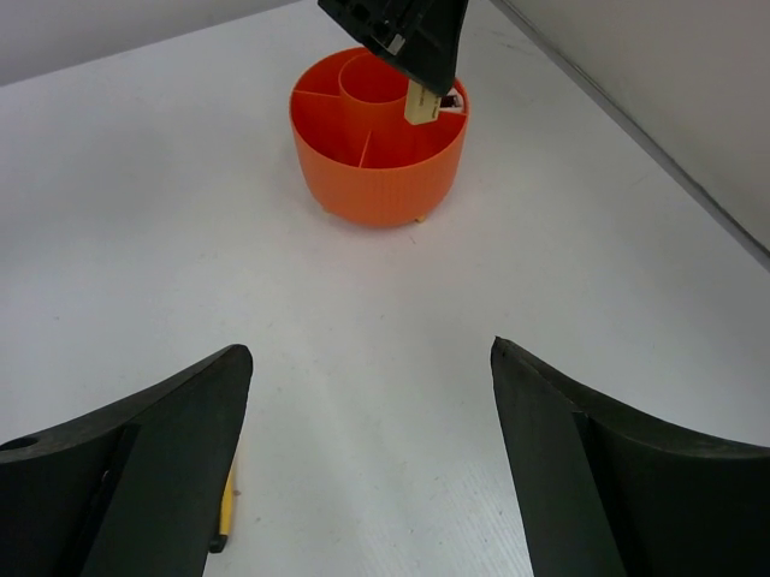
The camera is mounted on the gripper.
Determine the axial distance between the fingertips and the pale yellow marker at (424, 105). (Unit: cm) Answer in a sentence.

The axial distance from the jaws to the pale yellow marker at (424, 105) is 23.0 cm.

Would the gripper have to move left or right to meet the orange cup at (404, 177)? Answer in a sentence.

Measured against the claw, the orange cup at (404, 177) lies right.

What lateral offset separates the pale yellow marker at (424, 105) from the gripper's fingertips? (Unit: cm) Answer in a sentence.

To be in line with the pale yellow marker at (424, 105), the fingertips should slide 3.2 cm right.

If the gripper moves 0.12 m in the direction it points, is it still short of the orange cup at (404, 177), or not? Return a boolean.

true

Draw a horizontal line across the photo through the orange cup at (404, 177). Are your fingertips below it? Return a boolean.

True.

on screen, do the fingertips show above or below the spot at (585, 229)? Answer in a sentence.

In the shot, the fingertips are below the spot at (585, 229).

